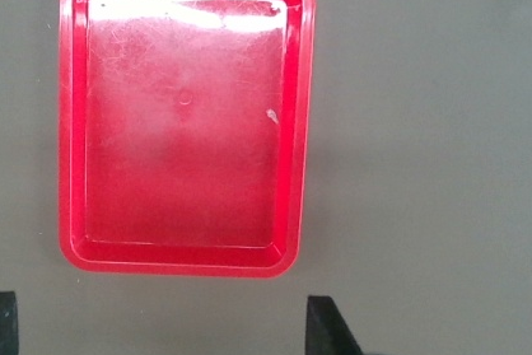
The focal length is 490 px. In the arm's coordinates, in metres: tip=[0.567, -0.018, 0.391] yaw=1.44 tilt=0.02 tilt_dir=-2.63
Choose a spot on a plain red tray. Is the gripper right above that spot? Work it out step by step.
Plain red tray: at (182, 139)
Spot straight below the gripper: (190, 145)
Offset right in the picture ≈ -0.009 m
Offset up in the picture ≈ 0.006 m
Picture right, in the arm's axes = (cos(yaw), sin(yaw)) = (cos(1.44), sin(1.44)) = (0.130, 0.991)
Picture up, in the arm's axes = (-sin(yaw), cos(yaw)) = (-0.991, 0.130)
Move = offset right · picture right + offset up · picture up = -0.009 · (0.130, 0.991) + 0.006 · (-0.991, 0.130) = (-0.007, -0.008) m
New position = tip + move = (0.567, -0.018) + (-0.007, -0.008) = (0.560, -0.026) m
Distance to move = √((-0.007)² + (-0.008)²) = 0.011 m
Lined up (within 0.02 m)? 0.011 < 0.02, so yes
